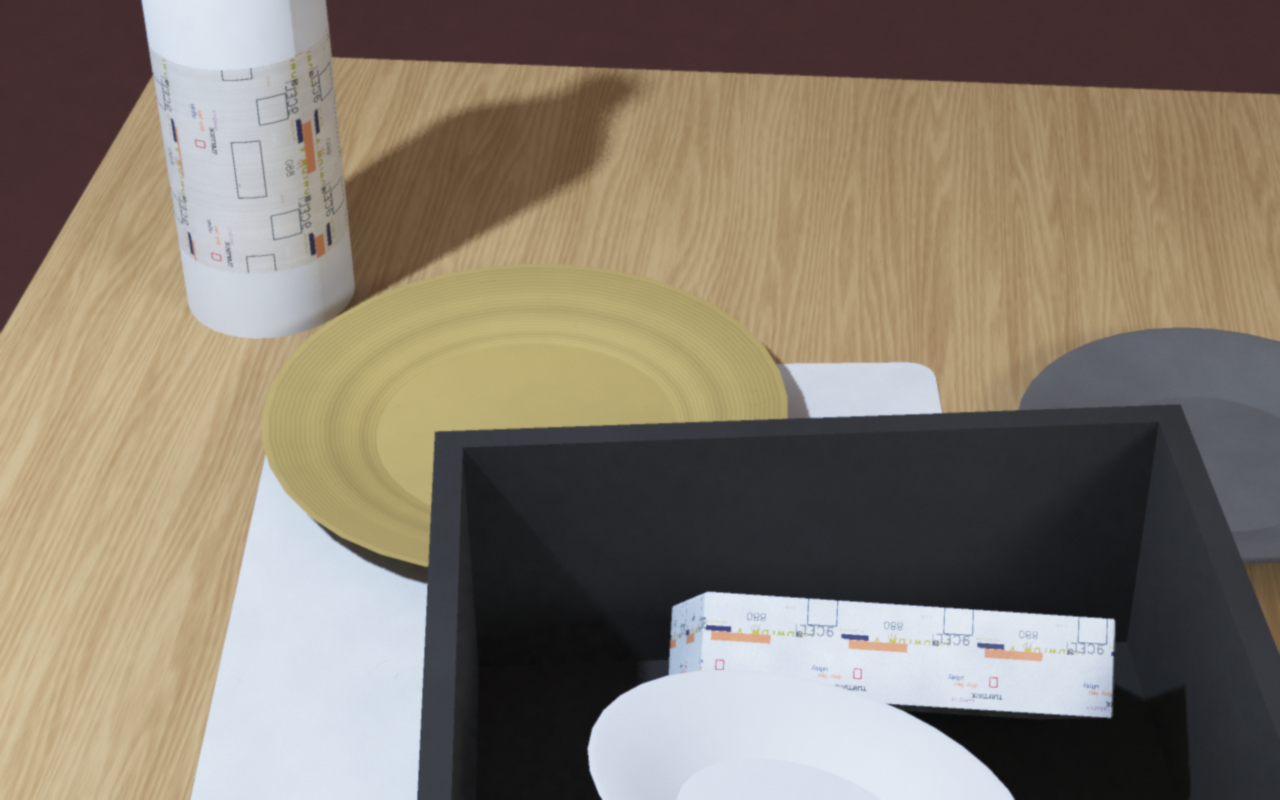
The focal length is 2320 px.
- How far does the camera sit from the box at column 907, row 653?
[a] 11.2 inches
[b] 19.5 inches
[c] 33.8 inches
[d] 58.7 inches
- c
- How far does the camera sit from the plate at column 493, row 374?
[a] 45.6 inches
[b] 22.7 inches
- a
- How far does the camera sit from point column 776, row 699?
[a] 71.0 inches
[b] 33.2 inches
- b
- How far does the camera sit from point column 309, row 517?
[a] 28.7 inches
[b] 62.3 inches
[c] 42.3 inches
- c
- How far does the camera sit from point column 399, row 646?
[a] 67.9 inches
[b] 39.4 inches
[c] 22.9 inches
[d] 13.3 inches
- b
